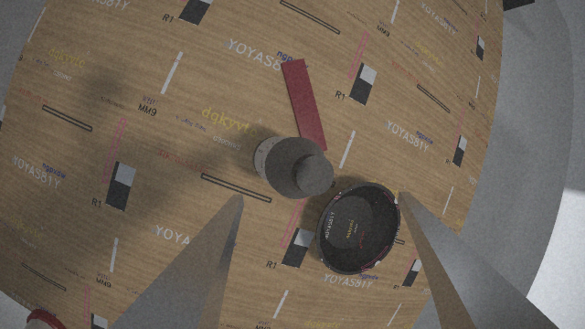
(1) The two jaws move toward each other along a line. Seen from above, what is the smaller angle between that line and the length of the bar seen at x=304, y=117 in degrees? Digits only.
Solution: 75
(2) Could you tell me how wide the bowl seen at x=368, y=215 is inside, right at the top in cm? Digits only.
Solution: 12
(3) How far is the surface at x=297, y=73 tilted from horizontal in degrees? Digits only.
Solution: 0
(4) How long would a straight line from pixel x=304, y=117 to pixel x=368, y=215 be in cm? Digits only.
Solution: 17
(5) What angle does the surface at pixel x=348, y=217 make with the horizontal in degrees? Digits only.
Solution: 0
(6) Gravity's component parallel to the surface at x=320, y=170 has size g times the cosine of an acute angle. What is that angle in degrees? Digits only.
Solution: 90
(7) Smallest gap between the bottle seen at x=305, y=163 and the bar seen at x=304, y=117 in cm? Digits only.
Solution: 1
